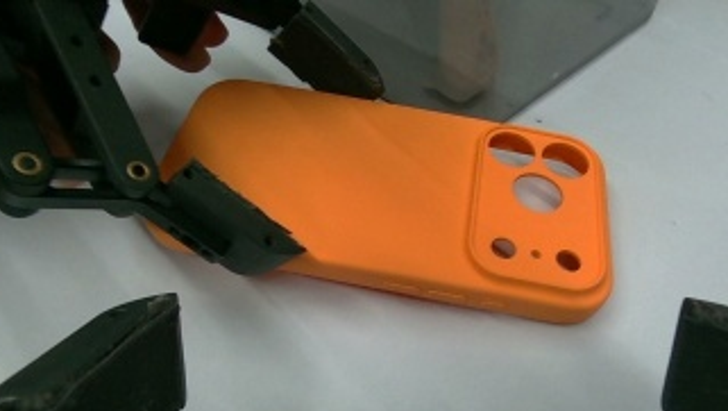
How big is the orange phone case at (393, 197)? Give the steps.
True size: about 15.0 cm
Edges: (168, 155), (609, 238)
Size in pixels = sqrt((609 - 168)^2 + (238 - 155)^2) = 449 px
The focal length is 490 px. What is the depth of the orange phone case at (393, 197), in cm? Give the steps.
Distance from the camera = focal length * true size / size in pixels = 490 * 15.0 / 449 = 16.4 cm
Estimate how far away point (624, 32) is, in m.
0.247
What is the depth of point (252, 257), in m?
0.138
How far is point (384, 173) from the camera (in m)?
0.170
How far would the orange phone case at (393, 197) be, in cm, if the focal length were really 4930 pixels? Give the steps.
Distance from the camera = focal length * true size / size in pixels = 4930 * 15.0 / 449 = 164.7 cm
